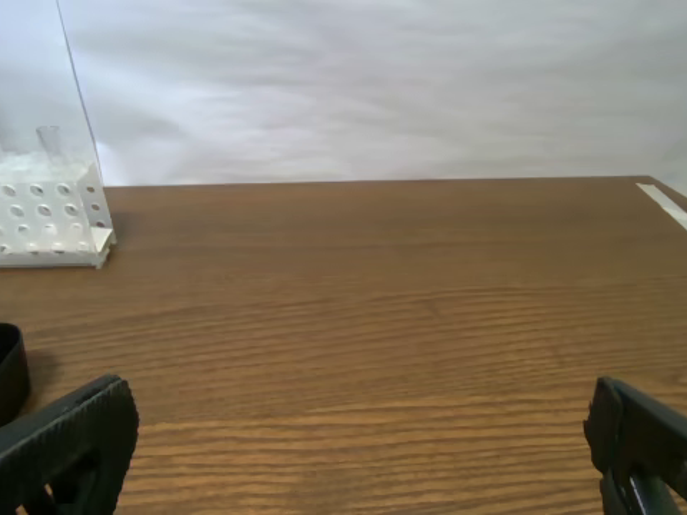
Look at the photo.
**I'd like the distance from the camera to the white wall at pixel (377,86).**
57.1 centimetres

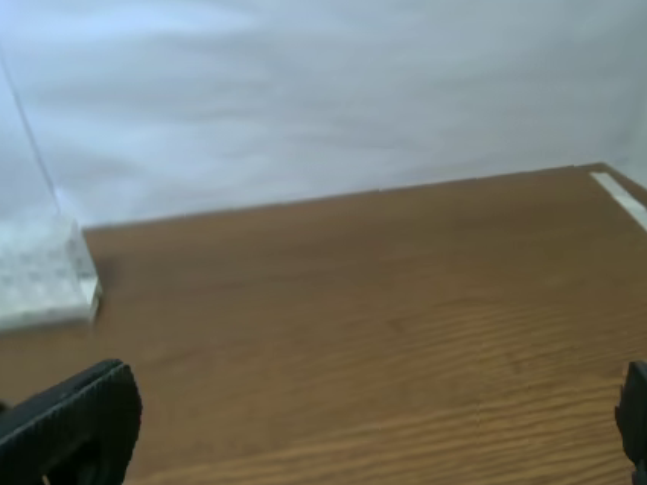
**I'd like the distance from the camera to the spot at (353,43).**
59.1 centimetres

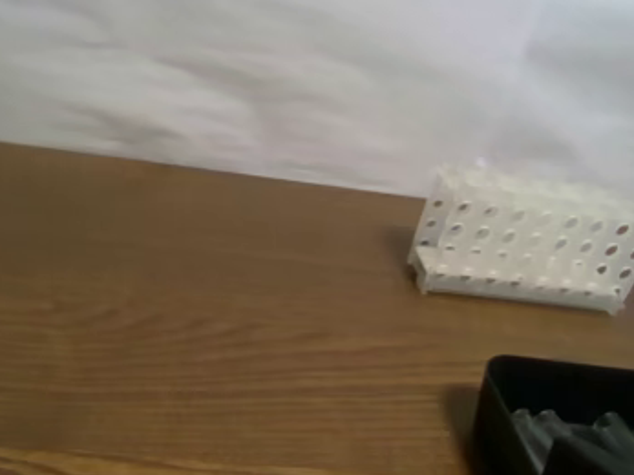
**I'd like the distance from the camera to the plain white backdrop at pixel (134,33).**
55.0 centimetres

